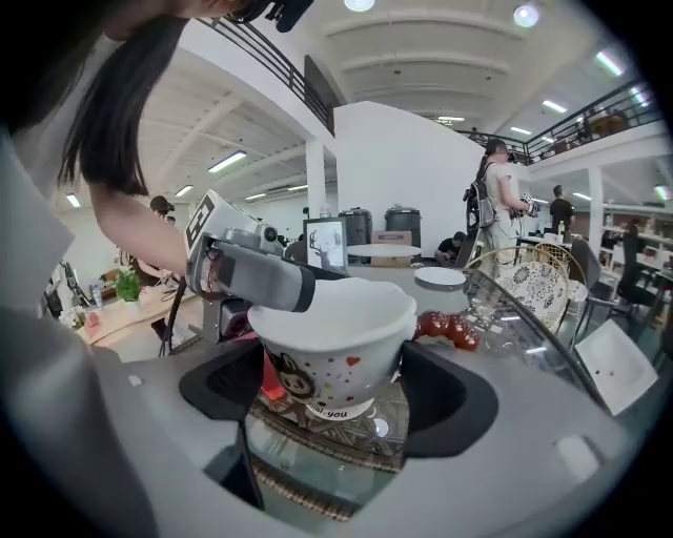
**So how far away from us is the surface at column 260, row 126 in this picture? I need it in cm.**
approx. 193.1 cm

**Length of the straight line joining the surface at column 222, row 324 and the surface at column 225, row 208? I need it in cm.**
approx. 11.3 cm

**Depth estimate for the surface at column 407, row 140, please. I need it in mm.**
approx. 2398 mm

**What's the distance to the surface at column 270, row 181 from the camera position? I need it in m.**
approx. 4.633 m

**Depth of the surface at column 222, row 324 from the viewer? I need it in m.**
approx. 0.131 m

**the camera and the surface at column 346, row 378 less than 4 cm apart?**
no

